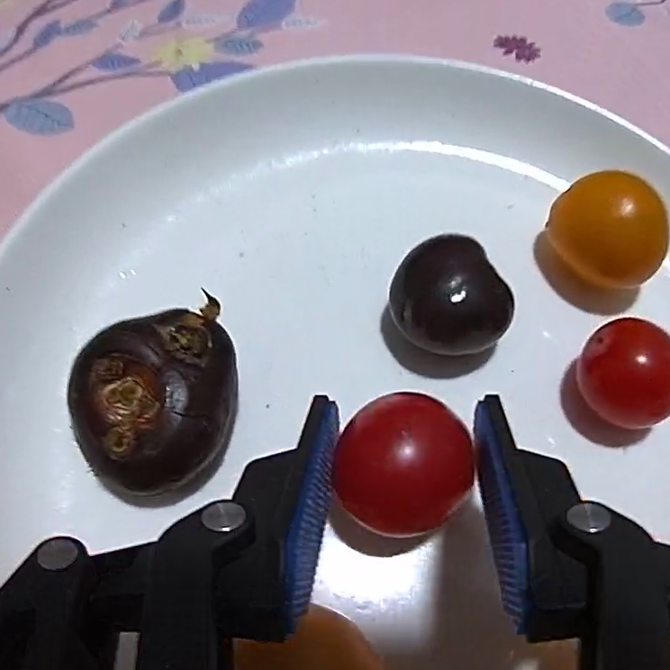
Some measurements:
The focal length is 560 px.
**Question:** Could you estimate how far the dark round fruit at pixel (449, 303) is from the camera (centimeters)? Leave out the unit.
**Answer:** 14.0

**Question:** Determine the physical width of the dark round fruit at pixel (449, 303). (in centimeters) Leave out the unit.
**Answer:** 3.0

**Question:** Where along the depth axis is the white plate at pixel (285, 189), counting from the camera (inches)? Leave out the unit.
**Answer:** 7.1

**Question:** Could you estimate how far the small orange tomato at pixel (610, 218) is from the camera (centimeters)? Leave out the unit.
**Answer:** 15.5

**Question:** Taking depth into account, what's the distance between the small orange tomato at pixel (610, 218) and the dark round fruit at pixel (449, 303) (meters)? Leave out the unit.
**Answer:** 0.057

